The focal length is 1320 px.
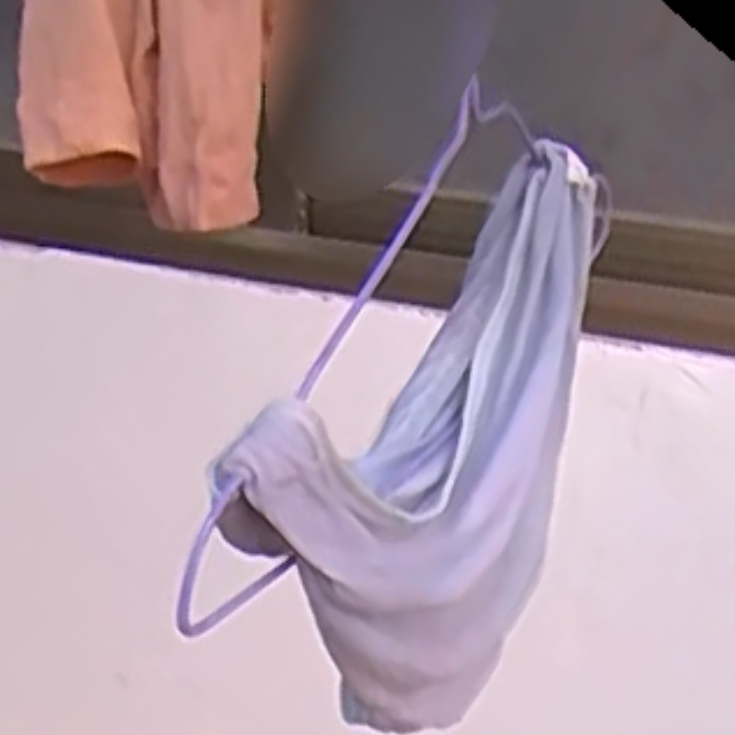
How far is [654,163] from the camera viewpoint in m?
1.101

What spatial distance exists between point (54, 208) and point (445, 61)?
40.0cm

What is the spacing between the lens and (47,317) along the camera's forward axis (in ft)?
4.516

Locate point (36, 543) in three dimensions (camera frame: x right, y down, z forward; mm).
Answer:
(-404, 214, 1572)

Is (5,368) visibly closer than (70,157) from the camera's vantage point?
No

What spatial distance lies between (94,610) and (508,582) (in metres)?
1.112

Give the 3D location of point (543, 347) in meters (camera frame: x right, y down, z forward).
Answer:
(0.074, -0.008, 0.568)

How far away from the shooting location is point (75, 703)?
1621 mm

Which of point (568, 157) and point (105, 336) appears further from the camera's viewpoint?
point (105, 336)

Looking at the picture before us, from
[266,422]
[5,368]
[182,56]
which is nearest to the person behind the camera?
[266,422]

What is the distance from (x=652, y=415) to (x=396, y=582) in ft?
2.277

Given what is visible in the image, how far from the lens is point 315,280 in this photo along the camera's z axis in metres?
1.215

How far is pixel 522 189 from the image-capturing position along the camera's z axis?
591mm

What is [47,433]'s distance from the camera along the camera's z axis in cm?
146.8

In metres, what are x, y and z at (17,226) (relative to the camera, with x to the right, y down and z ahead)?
(-0.349, -0.140, 1.303)

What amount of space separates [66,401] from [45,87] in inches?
37.85

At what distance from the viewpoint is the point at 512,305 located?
0.578m

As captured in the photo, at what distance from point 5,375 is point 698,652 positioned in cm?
76.5

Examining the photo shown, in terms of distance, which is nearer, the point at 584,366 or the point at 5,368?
the point at 584,366

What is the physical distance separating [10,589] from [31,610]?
0.038 meters

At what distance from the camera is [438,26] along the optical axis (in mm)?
1141

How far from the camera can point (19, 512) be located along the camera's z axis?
1.544 meters

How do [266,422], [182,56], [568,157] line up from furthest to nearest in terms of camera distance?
1. [568,157]
2. [182,56]
3. [266,422]
